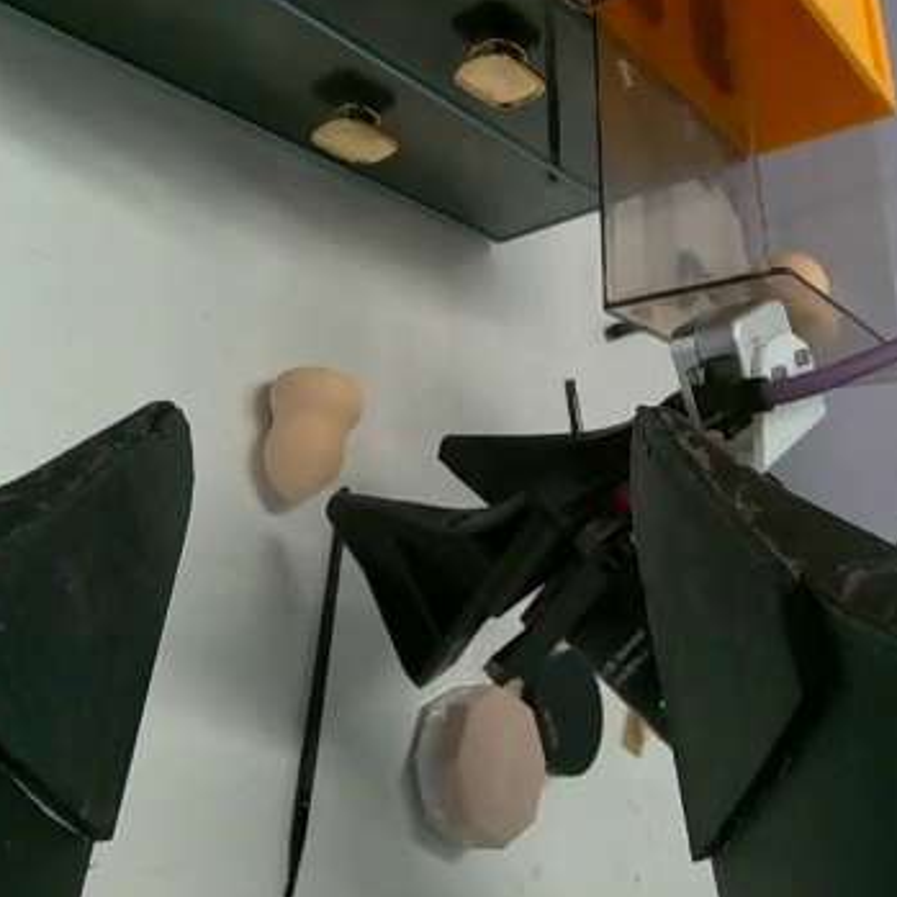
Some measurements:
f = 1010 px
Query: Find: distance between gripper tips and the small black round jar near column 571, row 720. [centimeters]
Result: 40 cm
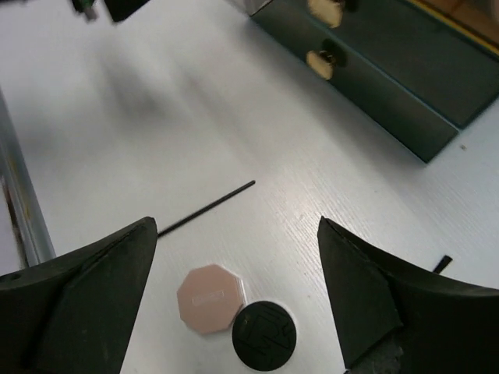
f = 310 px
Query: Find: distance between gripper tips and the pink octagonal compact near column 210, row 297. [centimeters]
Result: 18 cm
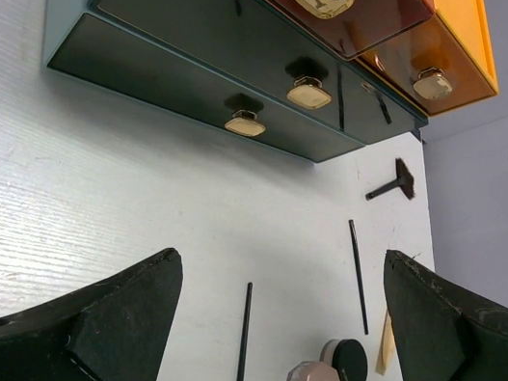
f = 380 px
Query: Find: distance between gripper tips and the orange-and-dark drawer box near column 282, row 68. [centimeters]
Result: 20 cm
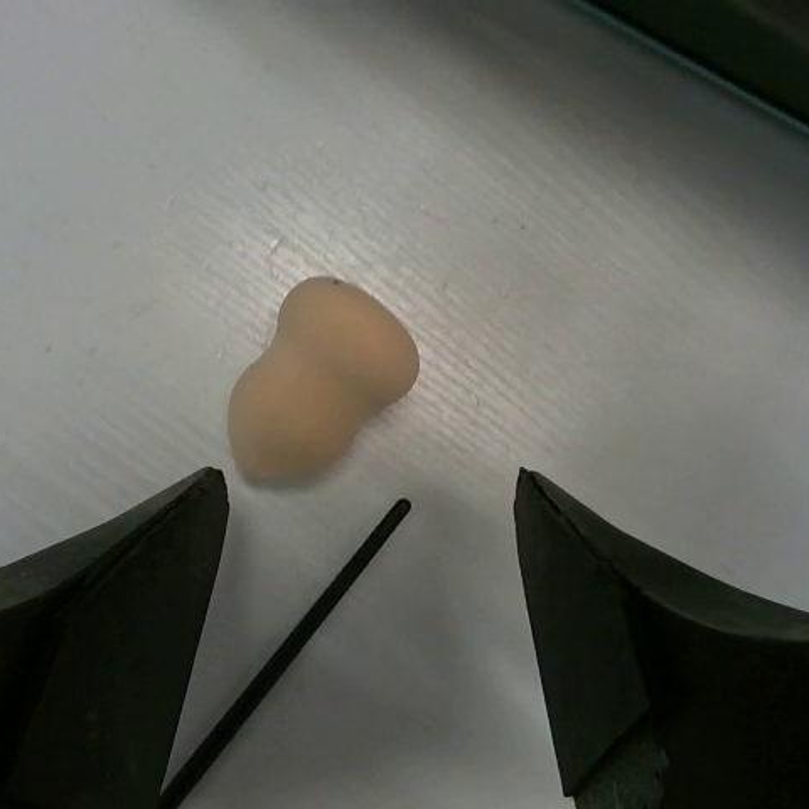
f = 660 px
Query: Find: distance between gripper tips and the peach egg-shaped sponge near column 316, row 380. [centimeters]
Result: 3 cm
